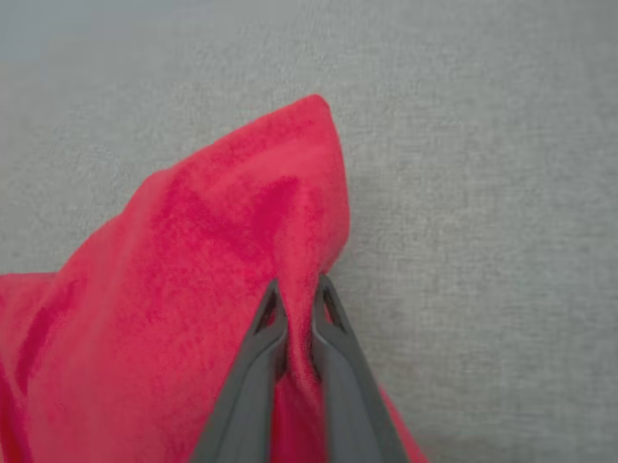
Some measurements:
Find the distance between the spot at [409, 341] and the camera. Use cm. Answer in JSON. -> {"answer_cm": 13.3}
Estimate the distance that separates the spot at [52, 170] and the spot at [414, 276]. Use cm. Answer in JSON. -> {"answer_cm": 28.7}
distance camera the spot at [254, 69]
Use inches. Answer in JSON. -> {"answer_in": 9.9}
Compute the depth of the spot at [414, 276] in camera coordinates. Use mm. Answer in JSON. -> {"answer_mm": 145}
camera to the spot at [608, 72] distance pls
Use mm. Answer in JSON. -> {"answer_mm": 180}
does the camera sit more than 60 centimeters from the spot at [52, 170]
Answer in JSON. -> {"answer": false}
